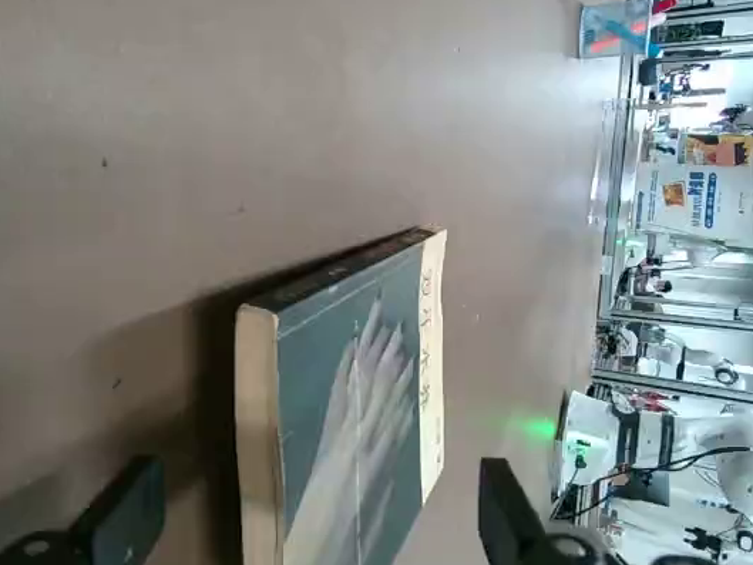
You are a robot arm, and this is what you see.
Prompt: After a 4 in push forward along its pointing axis, is the end effector still shy of the book near (340, 350)?
1: No
2: Yes
Response: 1

Prompt: Is the robot's tool lined up with the book near (340, 350), allowing 1.4 in of error?
1: Yes
2: No
Response: 1

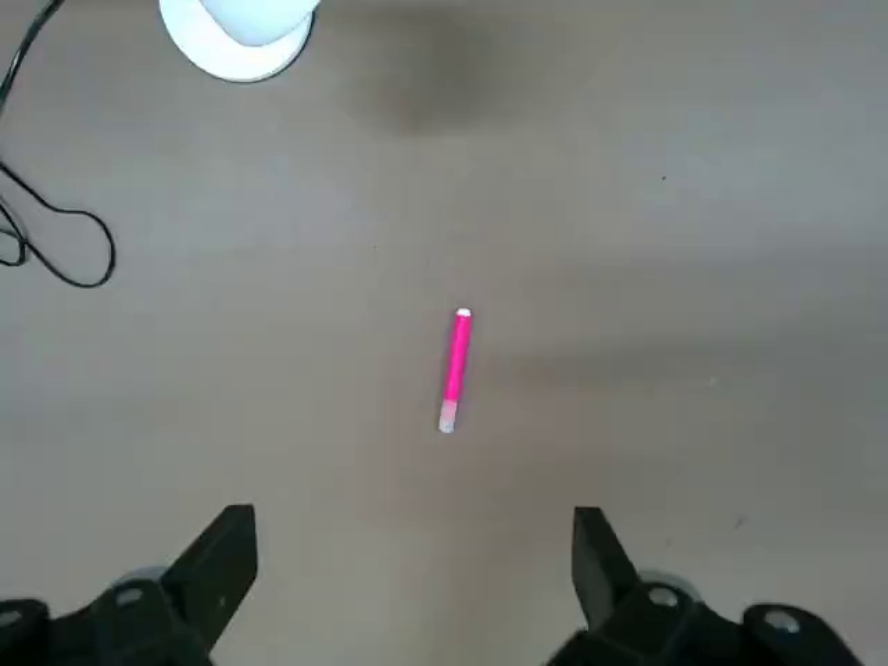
Prompt: After a 30 in push forward along its pointing axis, is the end effector still shy of the pink pen?
1: No
2: Yes
Response: 1

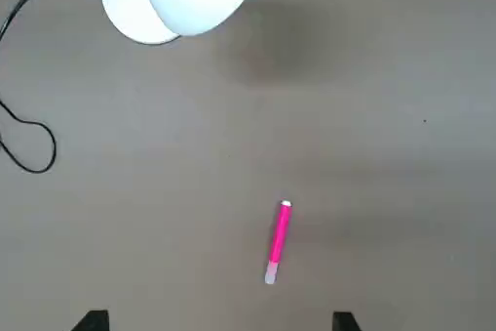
Prompt: After a 9 in push forward along its pointing axis, is the end effector still shy of the pink marker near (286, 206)?
1: Yes
2: No
Response: 1

